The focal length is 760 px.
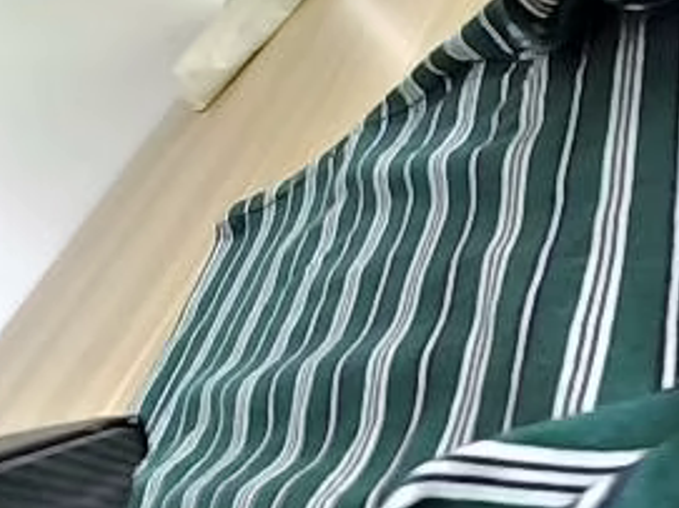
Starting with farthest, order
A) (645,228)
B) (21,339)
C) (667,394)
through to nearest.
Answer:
(21,339), (645,228), (667,394)

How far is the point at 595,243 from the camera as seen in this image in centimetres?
17.6

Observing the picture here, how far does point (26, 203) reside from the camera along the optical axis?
0.801m

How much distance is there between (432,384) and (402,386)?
1.2cm

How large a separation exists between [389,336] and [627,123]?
9.0 centimetres

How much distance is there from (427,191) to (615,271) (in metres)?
0.114

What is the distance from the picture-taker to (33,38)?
2.743 feet

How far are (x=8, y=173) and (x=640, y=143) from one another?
0.719 m

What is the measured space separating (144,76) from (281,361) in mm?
672

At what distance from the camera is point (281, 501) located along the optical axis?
0.213 meters

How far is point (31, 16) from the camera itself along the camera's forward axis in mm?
839

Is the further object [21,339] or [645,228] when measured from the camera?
[21,339]

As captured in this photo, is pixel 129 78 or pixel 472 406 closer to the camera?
pixel 472 406

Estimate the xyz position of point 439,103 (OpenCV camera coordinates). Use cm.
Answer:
(4.2, -6.1, 31.8)

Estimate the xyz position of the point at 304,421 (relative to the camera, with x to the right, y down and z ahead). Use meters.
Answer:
(-0.011, 0.052, 0.235)

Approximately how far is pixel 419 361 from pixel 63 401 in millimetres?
334

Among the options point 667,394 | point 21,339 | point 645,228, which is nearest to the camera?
point 667,394

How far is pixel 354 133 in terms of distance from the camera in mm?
362

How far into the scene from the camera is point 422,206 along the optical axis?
26.8 cm

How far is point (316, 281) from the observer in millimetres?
297

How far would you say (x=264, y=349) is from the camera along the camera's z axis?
296 mm

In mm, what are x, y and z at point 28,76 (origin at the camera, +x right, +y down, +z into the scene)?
(-285, -163, 826)
